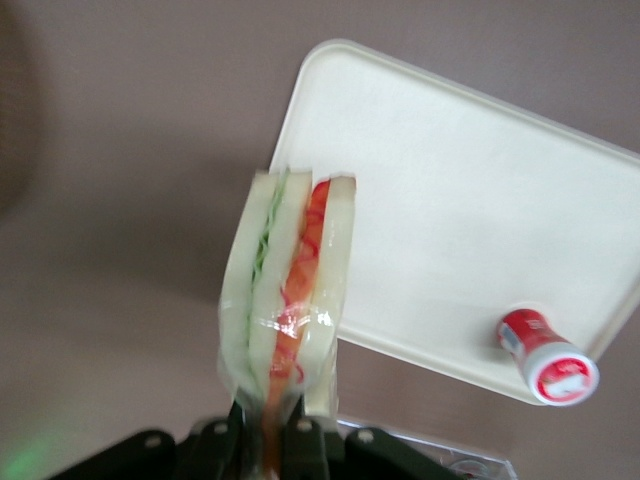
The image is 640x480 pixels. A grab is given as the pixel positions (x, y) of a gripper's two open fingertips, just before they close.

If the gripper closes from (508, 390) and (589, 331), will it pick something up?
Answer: Yes

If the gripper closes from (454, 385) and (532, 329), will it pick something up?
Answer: No

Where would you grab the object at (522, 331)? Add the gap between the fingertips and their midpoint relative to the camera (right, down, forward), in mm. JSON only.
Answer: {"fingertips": [[511, 383], [585, 338]], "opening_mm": 77, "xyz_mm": [206, 107, 354]}

